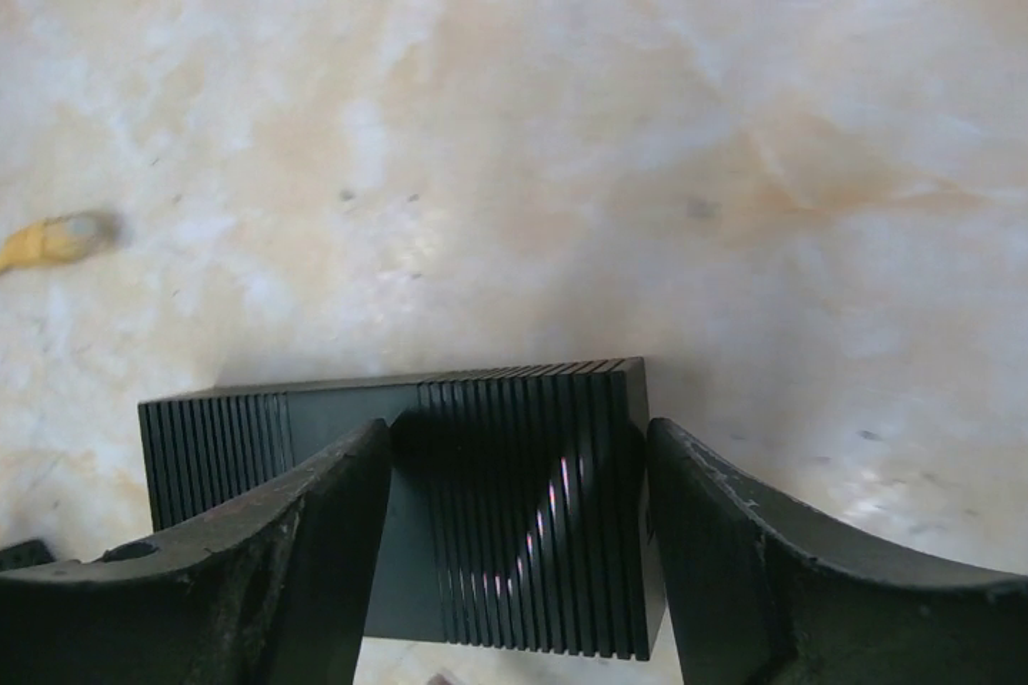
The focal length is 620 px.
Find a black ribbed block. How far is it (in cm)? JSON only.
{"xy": [520, 570], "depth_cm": 14.3}
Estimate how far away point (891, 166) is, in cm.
14.0
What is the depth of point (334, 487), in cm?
10.3
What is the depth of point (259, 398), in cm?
16.3
